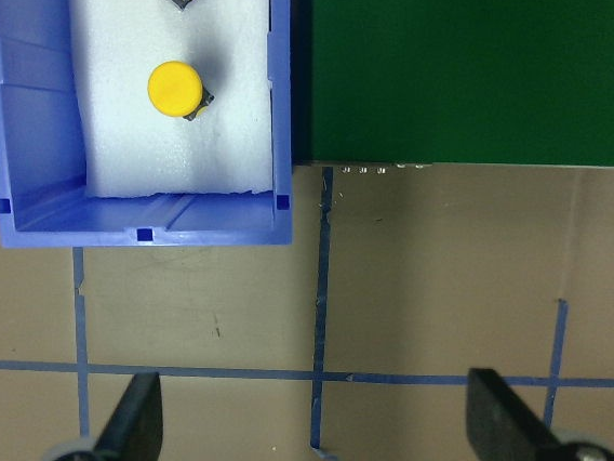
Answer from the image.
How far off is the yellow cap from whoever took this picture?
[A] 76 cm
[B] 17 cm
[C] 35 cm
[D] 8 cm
C
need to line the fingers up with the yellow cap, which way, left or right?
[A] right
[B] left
B
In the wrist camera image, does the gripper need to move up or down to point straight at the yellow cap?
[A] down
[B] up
B
